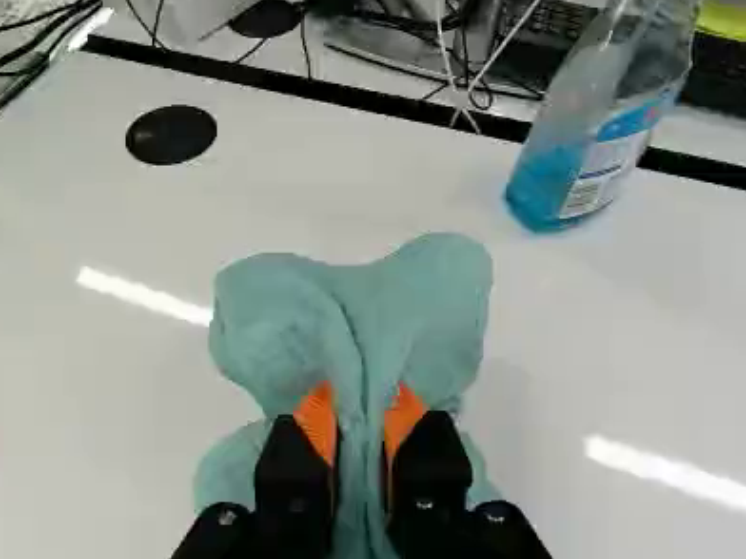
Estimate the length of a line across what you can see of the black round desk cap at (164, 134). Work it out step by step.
Actual size ≈ 9.1 cm
Opposite edges: (126, 134), (215, 134)
Size in the image = 215 - 126 = 89 px
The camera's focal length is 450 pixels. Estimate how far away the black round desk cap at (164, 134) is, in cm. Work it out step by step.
Distance = focal length · actual size / size in the image = 450 · 9.1 / 89 = 46.0 cm
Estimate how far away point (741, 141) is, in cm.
44.6
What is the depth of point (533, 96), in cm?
46.8
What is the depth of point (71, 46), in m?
0.556
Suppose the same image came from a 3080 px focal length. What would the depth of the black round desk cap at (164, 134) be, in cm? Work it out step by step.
Distance = focal length · actual size / size in the image = 3080 · 9.1 / 89 = 314.9 cm
